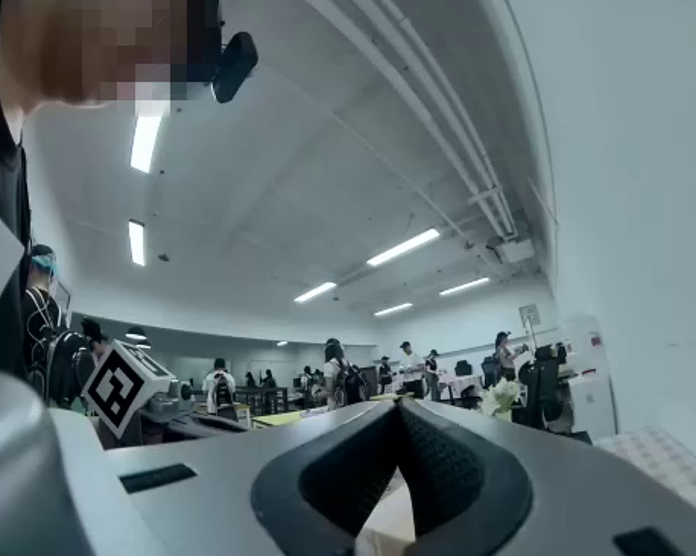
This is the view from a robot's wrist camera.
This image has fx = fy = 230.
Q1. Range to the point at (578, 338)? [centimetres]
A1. 111.0 cm or so.

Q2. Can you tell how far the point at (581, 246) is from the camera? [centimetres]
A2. About 101.4 cm from the camera.

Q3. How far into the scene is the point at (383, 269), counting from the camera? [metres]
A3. Around 5.245 m.

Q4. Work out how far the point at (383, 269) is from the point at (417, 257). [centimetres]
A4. It's about 85.9 cm.

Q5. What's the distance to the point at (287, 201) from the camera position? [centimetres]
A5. Somewhere near 354.6 cm.

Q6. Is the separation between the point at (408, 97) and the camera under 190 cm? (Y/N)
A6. Y

